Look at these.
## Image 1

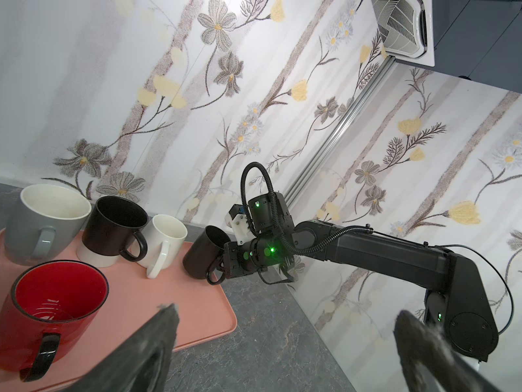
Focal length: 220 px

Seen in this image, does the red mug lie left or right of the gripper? left
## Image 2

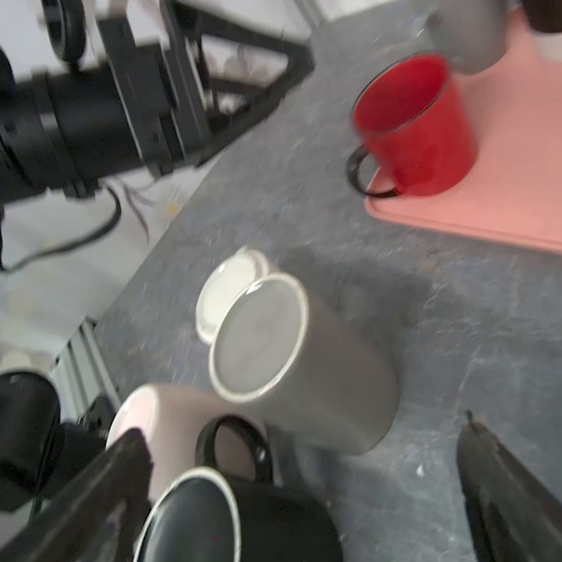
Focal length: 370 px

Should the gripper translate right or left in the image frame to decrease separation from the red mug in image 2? right
